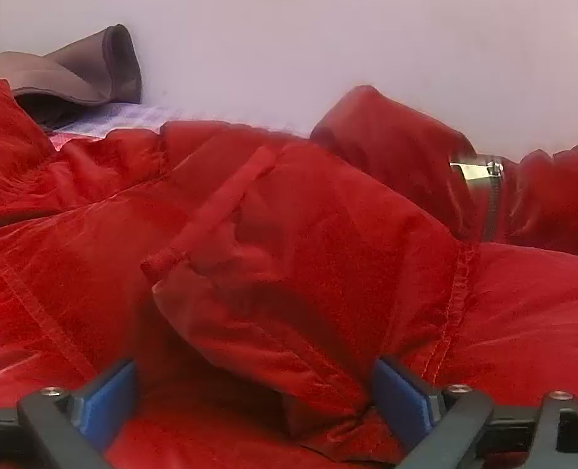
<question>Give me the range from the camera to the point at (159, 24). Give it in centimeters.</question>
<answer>44.4</answer>
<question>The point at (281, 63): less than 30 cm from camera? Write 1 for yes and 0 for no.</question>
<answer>0</answer>
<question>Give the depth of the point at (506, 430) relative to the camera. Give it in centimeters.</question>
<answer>7.8</answer>
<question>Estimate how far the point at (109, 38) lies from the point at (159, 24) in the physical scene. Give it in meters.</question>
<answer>0.075</answer>
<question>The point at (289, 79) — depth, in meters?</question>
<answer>0.406</answer>
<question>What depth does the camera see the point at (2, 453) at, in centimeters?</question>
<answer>7.2</answer>
